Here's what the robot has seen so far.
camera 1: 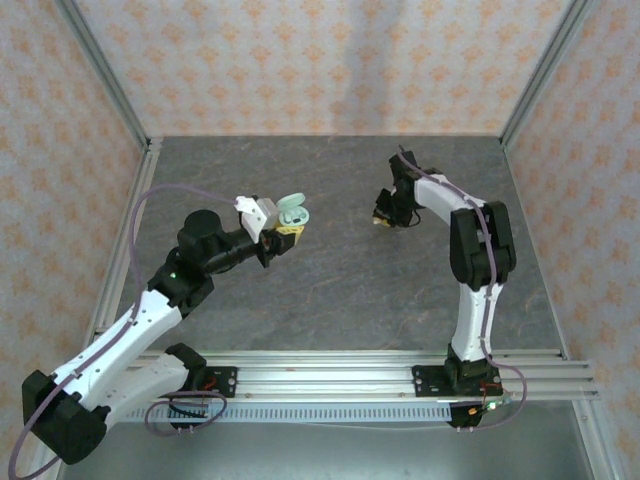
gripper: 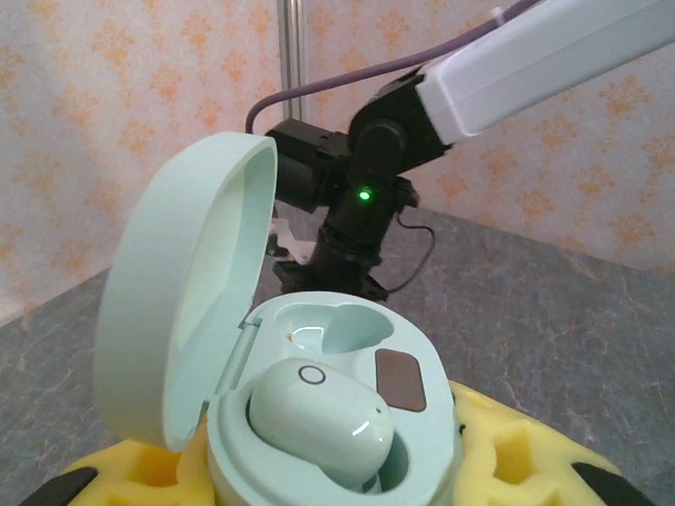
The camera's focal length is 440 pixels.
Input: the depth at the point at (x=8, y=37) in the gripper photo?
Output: about 46.4 cm
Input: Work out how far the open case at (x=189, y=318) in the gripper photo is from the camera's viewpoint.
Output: about 8.2 cm
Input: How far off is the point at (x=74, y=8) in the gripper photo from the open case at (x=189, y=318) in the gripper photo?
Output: about 59.8 cm
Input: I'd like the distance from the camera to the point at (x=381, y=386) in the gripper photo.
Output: about 7.3 cm
